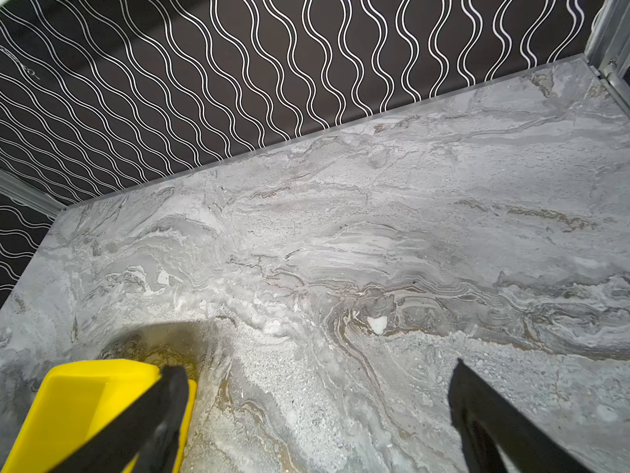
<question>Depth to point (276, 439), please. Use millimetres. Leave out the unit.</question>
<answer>274</answer>
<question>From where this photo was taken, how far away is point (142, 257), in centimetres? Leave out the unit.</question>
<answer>49.1</answer>
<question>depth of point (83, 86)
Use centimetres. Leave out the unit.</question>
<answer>46.6</answer>
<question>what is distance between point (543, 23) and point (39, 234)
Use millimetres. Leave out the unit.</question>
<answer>1145</answer>
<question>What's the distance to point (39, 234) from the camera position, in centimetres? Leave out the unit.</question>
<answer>72.3</answer>
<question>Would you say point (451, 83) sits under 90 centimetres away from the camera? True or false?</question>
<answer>true</answer>
